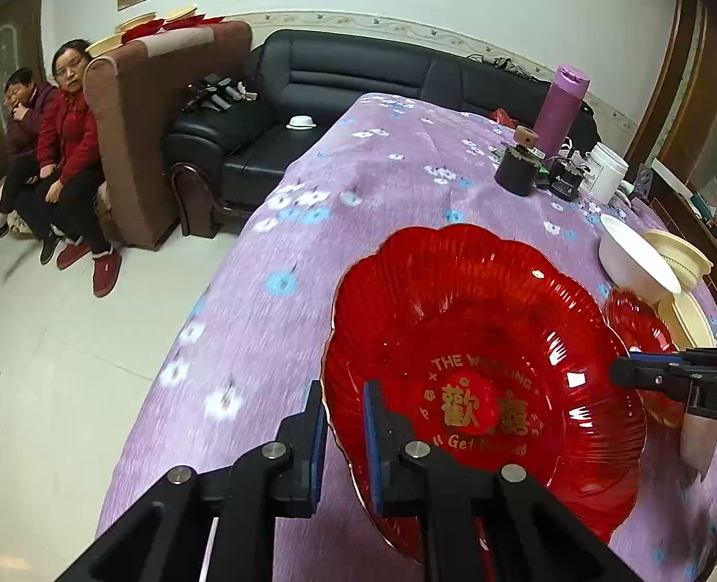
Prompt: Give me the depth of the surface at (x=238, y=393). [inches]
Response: approx. 6 inches

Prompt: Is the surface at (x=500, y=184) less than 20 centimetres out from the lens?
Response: no

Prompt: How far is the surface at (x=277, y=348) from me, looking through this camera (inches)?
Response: approx. 7 inches

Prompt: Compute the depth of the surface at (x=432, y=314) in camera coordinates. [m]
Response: approx. 0.18 metres

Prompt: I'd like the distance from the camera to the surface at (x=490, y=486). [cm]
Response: approx. 6 centimetres

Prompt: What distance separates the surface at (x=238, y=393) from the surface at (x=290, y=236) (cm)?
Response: approx. 13 centimetres

